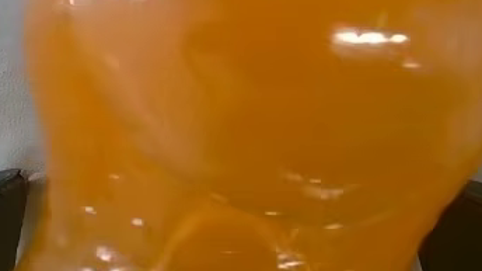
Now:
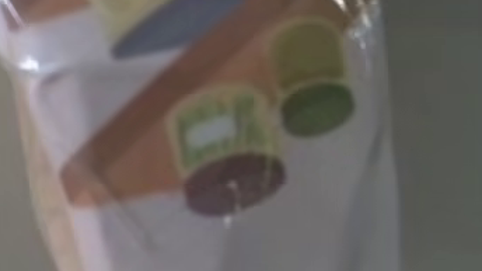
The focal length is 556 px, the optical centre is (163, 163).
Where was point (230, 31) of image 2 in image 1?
out of view
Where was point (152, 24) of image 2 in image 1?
out of view
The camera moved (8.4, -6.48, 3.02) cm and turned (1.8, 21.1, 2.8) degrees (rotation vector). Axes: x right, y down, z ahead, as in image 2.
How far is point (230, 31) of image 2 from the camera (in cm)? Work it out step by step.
Same point in image 1: out of view, so can't triangulate
Depth by eye ~ 6.2 cm
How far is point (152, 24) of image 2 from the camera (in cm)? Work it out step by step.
Same point in image 1: out of view, so can't triangulate
Depth by eye ~ 6.2 cm
